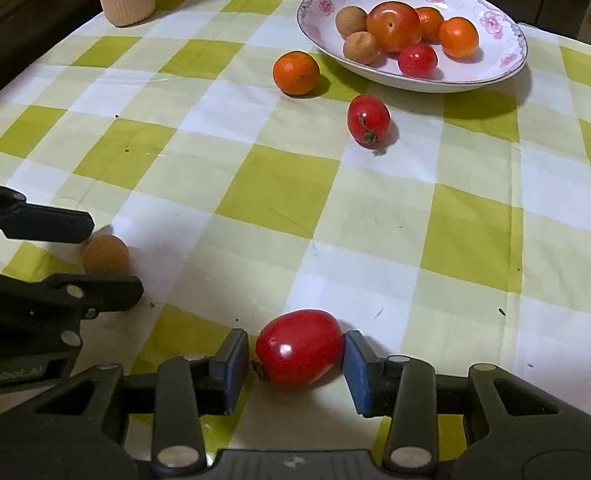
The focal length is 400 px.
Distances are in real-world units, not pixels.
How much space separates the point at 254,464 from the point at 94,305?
4.71 inches

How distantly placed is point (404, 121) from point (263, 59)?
0.414ft

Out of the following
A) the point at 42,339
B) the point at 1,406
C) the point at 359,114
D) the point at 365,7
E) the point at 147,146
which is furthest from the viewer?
the point at 365,7

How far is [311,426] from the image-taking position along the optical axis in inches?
6.02

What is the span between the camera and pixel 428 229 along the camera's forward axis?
0.202 metres

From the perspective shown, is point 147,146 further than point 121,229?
Yes

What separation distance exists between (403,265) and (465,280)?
0.109 feet

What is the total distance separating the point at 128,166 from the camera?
0.236m

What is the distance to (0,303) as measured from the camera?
0.325 ft

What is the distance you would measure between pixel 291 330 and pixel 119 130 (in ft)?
0.670

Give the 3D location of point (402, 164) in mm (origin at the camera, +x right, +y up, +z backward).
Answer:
(63, 45, -226)

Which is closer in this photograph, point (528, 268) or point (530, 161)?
point (528, 268)

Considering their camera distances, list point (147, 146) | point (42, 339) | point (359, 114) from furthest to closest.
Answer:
point (147, 146)
point (359, 114)
point (42, 339)

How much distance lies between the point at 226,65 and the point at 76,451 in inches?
11.64

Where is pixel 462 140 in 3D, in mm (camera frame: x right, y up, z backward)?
(108, 64, -235)

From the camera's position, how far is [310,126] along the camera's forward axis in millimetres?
248

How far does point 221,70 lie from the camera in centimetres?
28.7

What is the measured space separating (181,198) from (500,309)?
0.596 feet

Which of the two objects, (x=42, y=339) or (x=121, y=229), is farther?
(x=121, y=229)

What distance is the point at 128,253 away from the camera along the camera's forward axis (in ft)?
0.638

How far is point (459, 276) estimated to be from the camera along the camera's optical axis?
186 millimetres

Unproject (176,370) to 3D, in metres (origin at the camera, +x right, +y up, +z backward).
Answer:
(-0.029, -0.032, -0.091)

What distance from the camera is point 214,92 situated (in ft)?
0.893
